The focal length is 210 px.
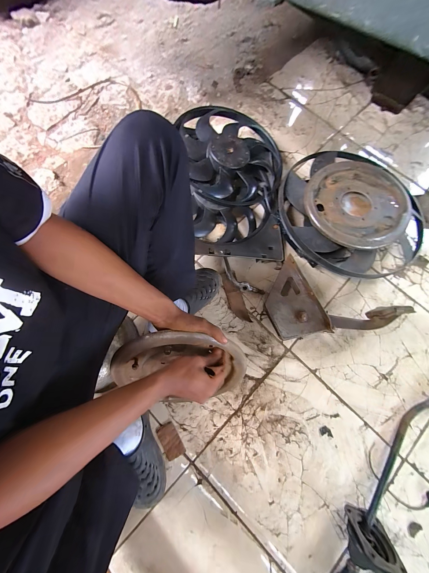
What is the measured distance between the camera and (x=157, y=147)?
330mm

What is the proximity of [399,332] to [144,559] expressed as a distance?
886mm

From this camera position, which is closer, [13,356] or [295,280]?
[13,356]

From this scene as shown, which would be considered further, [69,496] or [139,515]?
[139,515]

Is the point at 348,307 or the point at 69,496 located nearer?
the point at 69,496

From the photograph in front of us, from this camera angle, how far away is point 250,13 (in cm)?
90.2

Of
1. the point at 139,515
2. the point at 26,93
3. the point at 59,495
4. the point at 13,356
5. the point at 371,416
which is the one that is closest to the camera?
the point at 13,356

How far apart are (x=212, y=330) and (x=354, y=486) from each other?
0.559 m

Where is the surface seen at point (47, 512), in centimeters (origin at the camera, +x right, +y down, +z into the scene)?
(-22.8, 30.9, 28.7)

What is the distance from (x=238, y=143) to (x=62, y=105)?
734 millimetres

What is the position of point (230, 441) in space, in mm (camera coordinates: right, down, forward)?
(44, 417, 566)

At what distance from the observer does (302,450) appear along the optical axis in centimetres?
55.8

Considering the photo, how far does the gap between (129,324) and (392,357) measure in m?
0.772

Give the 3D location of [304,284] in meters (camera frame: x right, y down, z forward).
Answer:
(0.254, -0.005, 0.593)

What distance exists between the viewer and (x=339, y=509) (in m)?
0.518

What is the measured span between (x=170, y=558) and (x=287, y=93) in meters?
1.492

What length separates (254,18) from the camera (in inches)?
34.99

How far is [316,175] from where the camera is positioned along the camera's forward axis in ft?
2.080

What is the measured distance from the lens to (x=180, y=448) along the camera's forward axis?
0.561 m

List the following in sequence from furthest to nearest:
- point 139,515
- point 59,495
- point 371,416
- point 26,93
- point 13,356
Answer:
point 26,93 > point 371,416 > point 139,515 > point 59,495 > point 13,356

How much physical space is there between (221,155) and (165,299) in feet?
1.647

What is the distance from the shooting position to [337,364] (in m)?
0.607

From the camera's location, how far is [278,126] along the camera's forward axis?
0.799 metres
